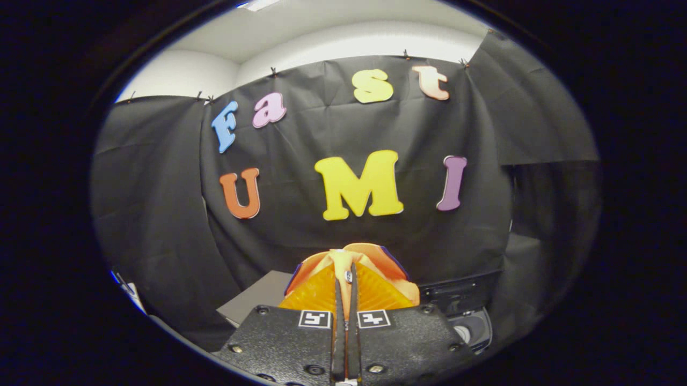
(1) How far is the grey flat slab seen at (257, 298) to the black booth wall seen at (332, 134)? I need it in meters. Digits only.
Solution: 0.722
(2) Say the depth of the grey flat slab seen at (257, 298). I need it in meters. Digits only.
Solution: 0.298
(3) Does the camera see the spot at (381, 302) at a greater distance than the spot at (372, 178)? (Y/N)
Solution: N
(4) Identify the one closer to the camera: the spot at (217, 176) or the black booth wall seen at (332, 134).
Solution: black booth wall seen at (332, 134)
